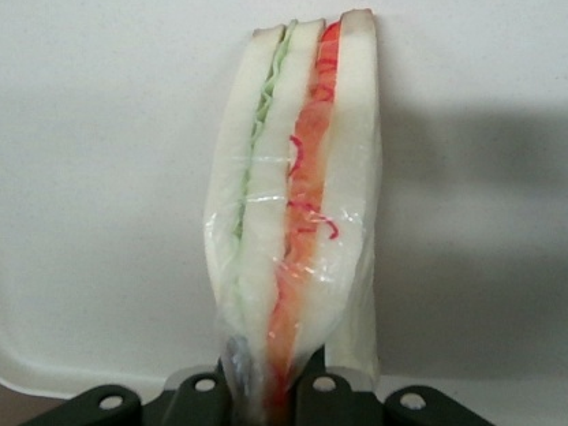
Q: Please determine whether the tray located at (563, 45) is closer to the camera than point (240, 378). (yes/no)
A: no
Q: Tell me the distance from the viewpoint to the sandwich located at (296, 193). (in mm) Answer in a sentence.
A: The depth at the sandwich located at (296, 193) is 146 millimeters.
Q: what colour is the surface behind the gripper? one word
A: White
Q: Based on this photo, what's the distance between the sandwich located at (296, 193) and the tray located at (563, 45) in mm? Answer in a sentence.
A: The 3D distance between the sandwich located at (296, 193) and the tray located at (563, 45) comes to 115 millimeters.
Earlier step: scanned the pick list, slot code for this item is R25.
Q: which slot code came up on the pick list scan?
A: R25
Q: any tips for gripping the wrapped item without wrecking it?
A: Squeeze lightly, it's soft
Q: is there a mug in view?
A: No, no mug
